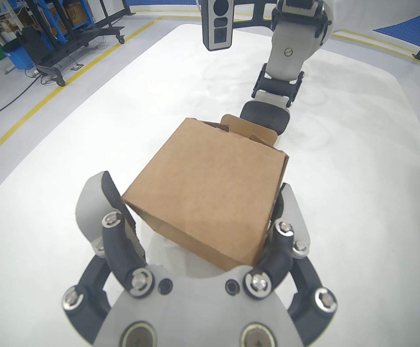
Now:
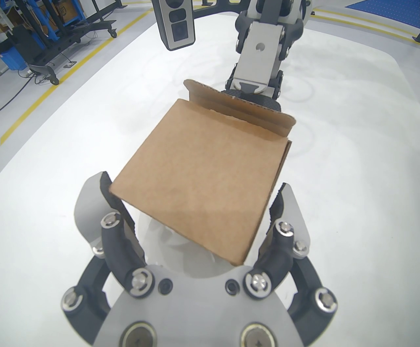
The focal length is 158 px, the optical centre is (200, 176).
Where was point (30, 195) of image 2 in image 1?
[43, 197]
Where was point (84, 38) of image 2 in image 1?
[92, 43]
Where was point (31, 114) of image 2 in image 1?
[36, 114]
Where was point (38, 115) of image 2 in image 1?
[42, 115]
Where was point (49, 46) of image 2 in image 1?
[57, 48]
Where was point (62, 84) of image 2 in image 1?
[68, 86]
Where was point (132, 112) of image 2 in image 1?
[146, 120]
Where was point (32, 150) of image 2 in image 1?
[45, 152]
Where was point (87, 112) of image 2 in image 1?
[101, 118]
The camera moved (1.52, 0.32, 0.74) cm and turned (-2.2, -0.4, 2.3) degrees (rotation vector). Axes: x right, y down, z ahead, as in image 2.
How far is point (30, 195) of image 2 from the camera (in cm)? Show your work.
Same point in image 1: (43, 197)
Lens distortion: too large to triangulate
Depth ≈ 17.3 cm
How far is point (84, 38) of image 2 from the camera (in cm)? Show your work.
Same point in image 1: (92, 43)
Lens distortion: too large to triangulate
Depth ≈ 188.3 cm
